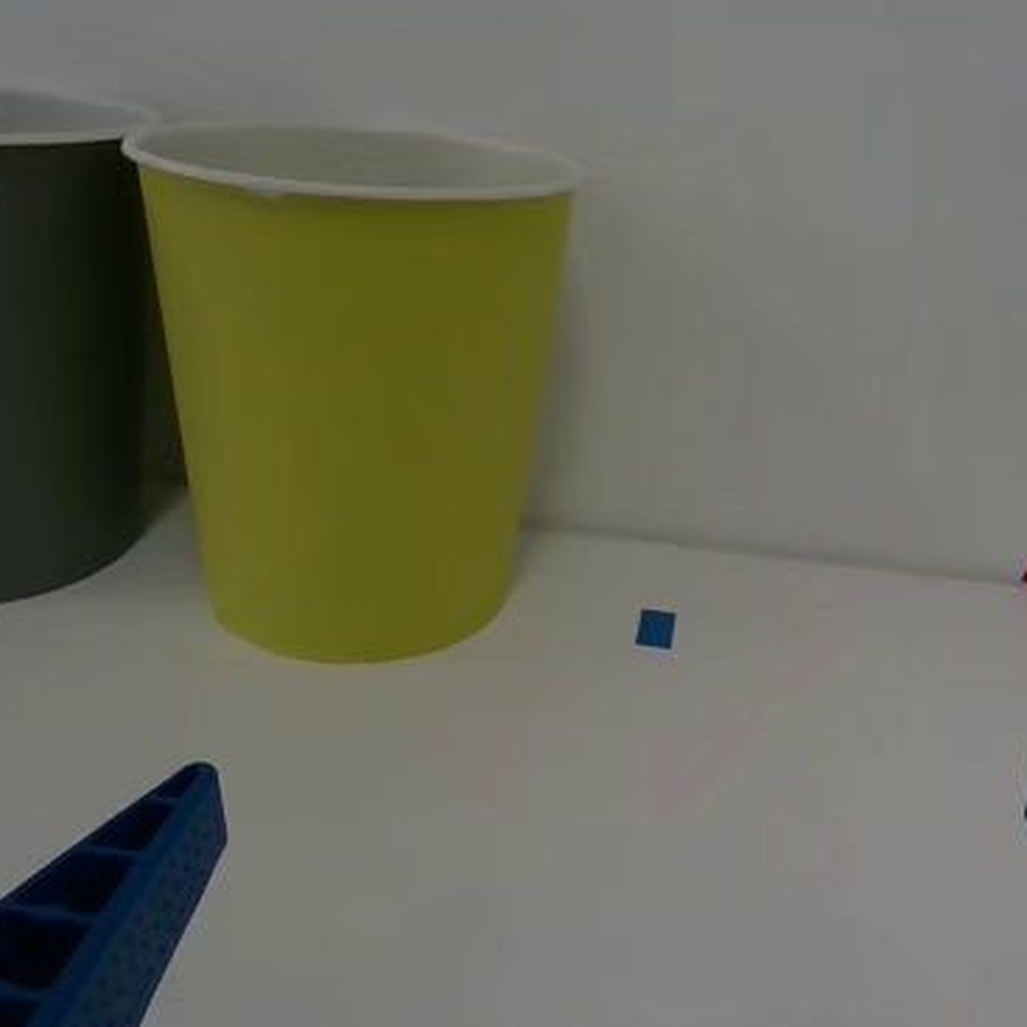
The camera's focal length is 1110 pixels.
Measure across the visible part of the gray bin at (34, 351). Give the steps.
Physical size ≈ 27.5 cm
Edge pixels: (54, 96), (54, 589)
Apparent size = 589 - 96 = 493 px
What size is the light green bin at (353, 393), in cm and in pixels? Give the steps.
Physical size ≈ 27.9 cm
Edge pixels: (336, 662), (352, 131)
Apparent size = √((352 - 336)² + (662 - 131)²) = 531 px
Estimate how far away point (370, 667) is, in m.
0.523
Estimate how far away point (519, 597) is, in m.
0.599
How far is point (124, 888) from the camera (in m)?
0.129
